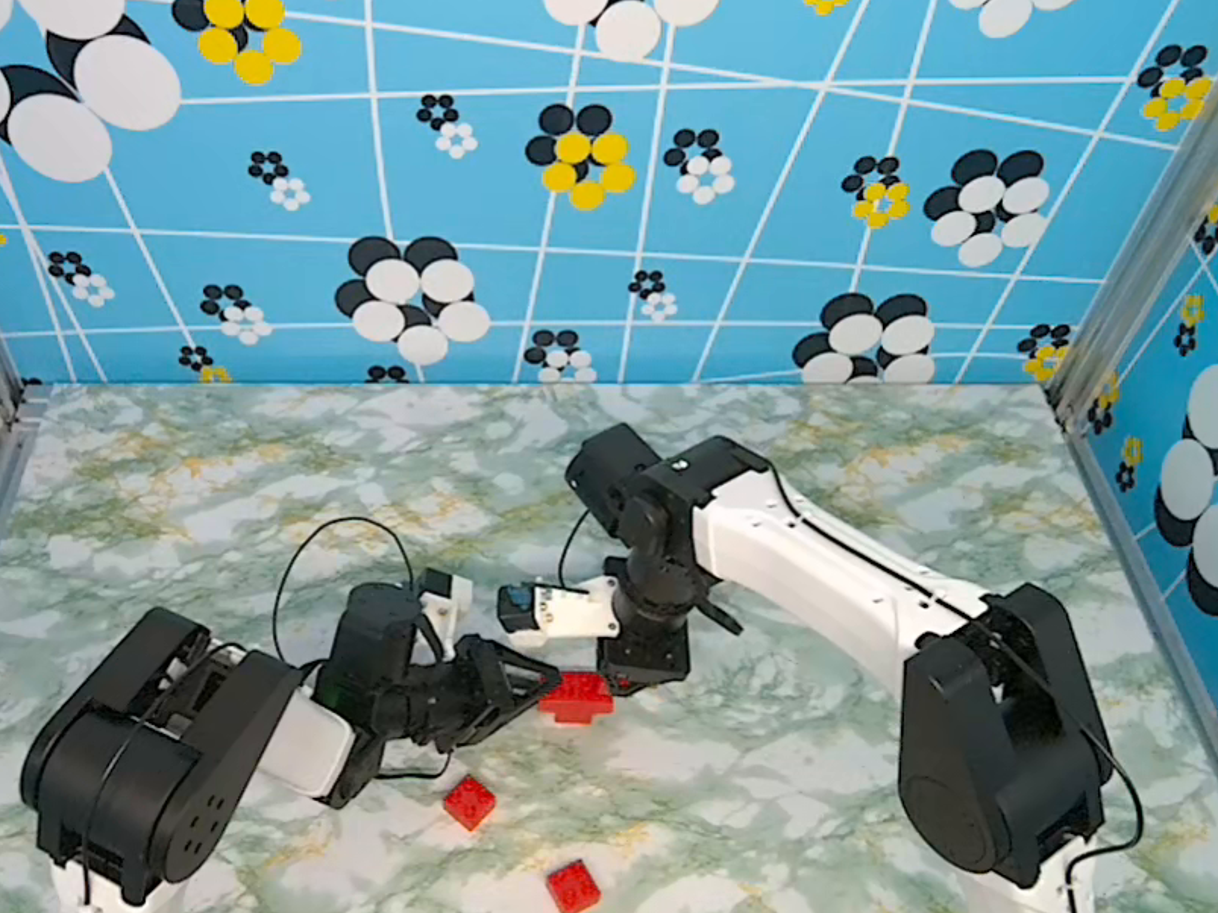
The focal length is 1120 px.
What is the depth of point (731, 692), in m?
1.00
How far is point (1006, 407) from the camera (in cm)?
122.2
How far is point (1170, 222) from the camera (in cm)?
105.7
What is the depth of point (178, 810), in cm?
53.3
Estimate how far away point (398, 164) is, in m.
1.06
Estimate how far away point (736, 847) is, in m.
0.91
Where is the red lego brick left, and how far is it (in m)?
(472, 803), 0.912 m
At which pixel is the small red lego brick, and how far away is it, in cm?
(575, 892), 86.6 cm
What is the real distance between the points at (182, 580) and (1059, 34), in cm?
92.1
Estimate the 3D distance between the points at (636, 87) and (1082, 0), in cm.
36.9
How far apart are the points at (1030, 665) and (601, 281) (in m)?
0.69
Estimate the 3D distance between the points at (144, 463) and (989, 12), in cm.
89.3
